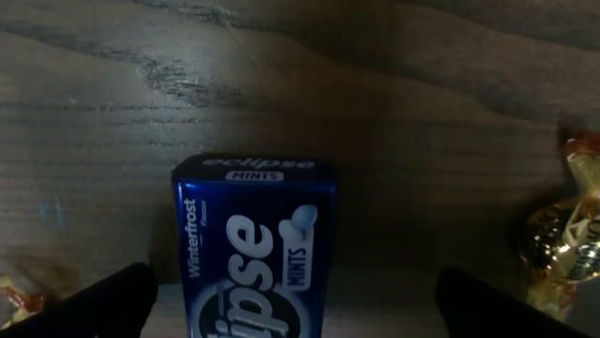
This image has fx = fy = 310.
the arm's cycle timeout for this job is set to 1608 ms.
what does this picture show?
a blue tin of eclipse winterfrost mints sits on a dark wooden surface, with shiny gold wrappers at the sides and dark gripper fingers near the bottom.
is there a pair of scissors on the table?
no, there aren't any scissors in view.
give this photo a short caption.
mint tin and gold-wrapped candies on dark wood
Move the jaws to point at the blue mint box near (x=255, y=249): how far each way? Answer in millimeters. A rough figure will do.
Left by 10 mm / up by 23 mm.
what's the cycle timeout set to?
the cycle timeout is set to 1608 ms.
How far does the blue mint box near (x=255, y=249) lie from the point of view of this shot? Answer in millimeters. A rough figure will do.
Approx. 73 mm.
